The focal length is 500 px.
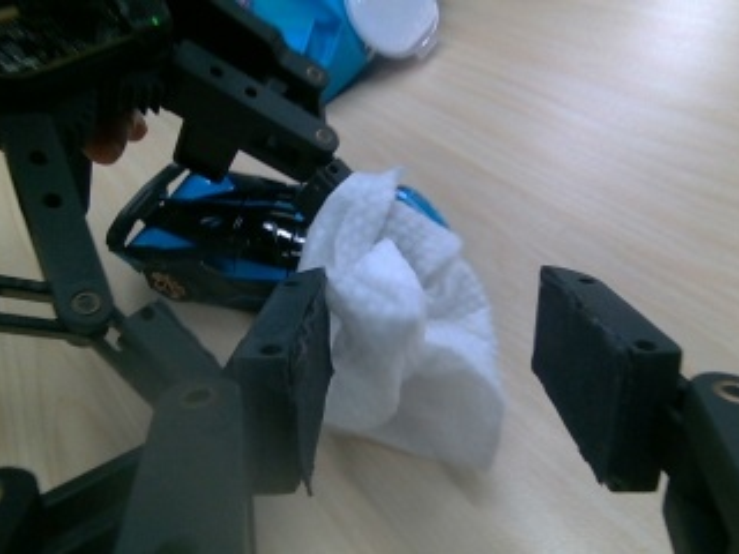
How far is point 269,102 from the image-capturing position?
0.142m

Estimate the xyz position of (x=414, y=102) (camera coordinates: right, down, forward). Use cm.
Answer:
(2.9, -11.3, 32.3)

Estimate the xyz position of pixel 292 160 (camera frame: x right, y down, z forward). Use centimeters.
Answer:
(-2.3, -3.5, 15.2)

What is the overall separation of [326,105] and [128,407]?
8.97 inches

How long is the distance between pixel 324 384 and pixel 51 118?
3.51 inches

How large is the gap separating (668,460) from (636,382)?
1.2 centimetres

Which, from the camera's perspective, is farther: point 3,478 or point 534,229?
point 534,229

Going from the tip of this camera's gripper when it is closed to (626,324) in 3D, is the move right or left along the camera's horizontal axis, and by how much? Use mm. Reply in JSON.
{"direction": "right", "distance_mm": 27}

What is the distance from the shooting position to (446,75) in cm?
34.2

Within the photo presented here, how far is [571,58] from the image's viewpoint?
333 millimetres

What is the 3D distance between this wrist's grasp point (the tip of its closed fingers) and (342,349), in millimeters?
28

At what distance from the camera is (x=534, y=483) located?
0.507 feet

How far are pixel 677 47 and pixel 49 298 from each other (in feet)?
1.252

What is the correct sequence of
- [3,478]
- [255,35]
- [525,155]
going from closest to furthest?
[3,478] → [255,35] → [525,155]

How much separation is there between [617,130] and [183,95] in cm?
23.2

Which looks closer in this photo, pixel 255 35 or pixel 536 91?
pixel 255 35

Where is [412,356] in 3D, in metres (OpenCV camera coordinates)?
(0.011, 0.021, 0.130)

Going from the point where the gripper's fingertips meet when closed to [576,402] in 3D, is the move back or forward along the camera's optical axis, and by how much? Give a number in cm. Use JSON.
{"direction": "back", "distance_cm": 2.6}

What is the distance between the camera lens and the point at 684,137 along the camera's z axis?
0.258 meters

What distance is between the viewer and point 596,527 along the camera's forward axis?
5.64 inches

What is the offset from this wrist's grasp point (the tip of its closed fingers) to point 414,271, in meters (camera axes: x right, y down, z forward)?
(0.000, -0.008, 0.030)

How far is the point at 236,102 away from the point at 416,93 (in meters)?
0.219

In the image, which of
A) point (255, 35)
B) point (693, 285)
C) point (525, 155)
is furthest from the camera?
point (525, 155)

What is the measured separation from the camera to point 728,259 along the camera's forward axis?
20.0cm

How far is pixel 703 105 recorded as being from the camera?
275 millimetres

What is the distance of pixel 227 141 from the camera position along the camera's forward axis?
0.491ft

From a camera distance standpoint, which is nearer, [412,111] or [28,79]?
[28,79]
